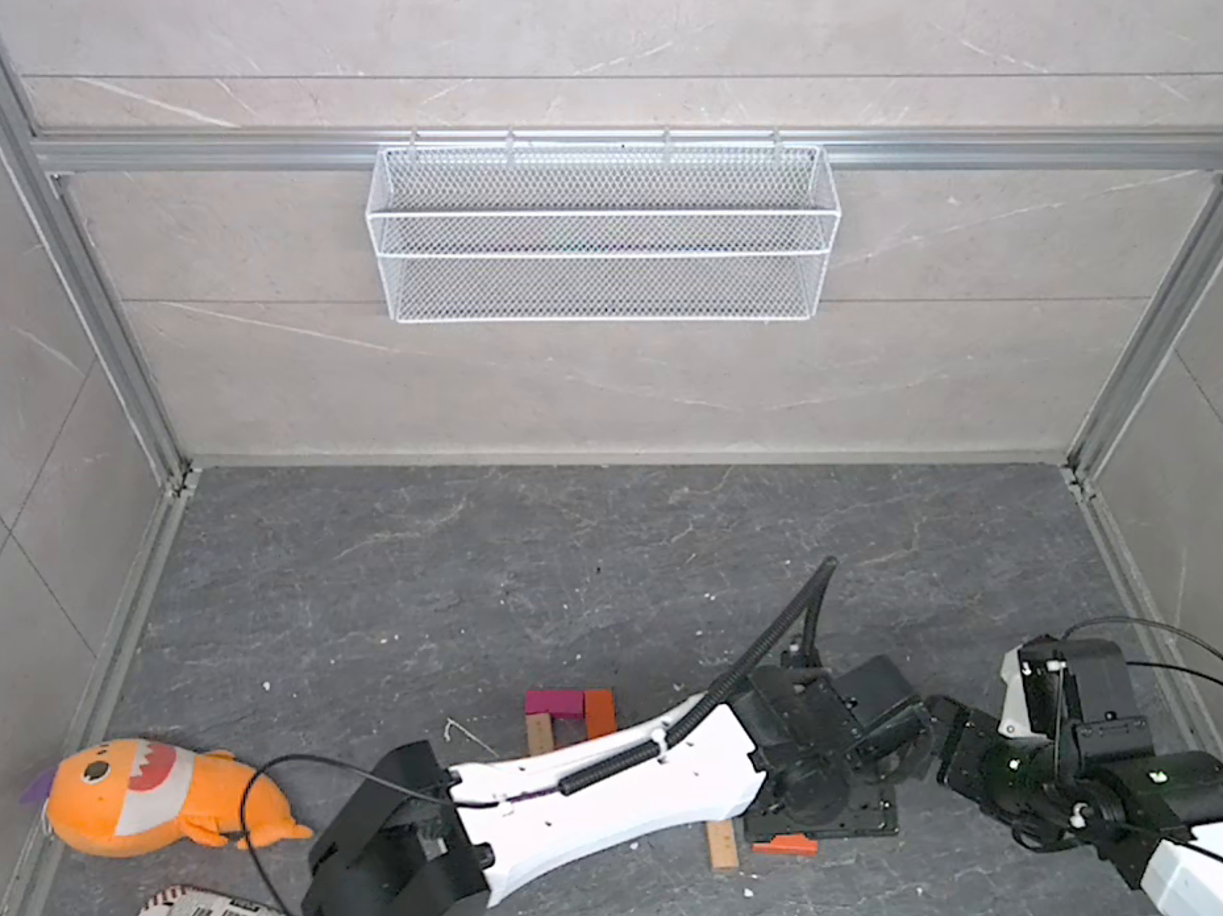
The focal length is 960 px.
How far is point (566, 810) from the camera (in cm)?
49.6
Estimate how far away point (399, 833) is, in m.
0.538
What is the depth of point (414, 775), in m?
0.497
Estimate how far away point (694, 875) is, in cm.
89.4
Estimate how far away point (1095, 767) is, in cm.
58.7
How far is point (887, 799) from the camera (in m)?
0.729
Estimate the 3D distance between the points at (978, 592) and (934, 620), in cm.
7.1
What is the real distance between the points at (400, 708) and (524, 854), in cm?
55.6
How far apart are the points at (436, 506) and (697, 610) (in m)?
0.351
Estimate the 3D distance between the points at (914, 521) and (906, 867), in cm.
44.0
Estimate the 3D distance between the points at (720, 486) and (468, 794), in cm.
78.0
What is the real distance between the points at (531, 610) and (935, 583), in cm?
47.0
